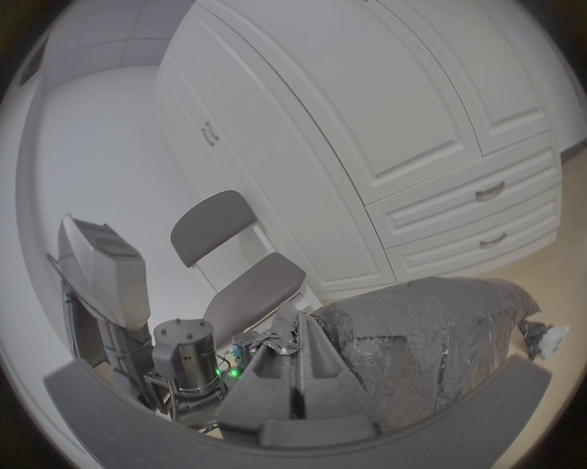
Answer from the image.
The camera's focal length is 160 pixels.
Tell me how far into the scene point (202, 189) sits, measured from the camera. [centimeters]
83.8 cm
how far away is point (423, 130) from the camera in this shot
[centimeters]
29.0 cm
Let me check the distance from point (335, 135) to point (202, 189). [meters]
0.792 m
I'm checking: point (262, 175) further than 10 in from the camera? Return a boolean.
true
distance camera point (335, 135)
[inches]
16.1 in
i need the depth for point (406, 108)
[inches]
11.1 in
